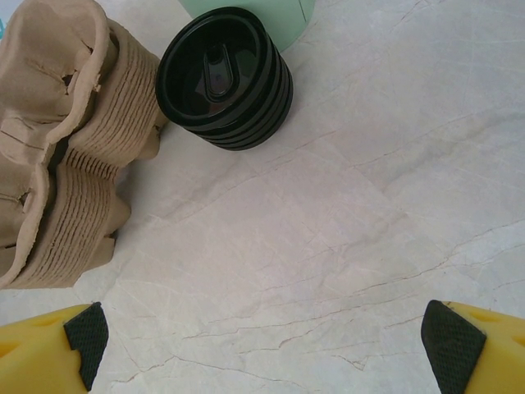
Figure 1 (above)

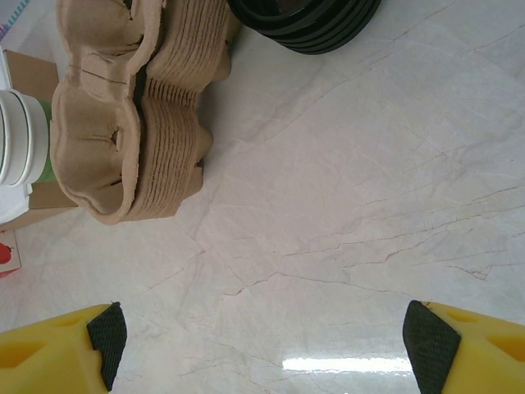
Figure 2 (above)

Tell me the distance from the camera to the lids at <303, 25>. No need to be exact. 0.19 metres.
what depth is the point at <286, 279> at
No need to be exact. 0.27 metres.
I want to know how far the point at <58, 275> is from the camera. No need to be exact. 0.48 metres.
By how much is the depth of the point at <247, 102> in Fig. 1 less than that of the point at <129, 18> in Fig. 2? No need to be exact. 0.04 metres.
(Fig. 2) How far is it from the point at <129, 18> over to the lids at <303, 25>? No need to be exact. 0.15 metres.
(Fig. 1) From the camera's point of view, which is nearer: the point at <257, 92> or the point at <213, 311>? The point at <257, 92>.
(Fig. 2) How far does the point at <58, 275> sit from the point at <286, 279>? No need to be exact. 0.39 metres.
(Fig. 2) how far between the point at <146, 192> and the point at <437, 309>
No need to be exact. 0.20 metres.
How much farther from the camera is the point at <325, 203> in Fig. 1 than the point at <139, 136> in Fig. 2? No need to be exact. 0.04 metres.
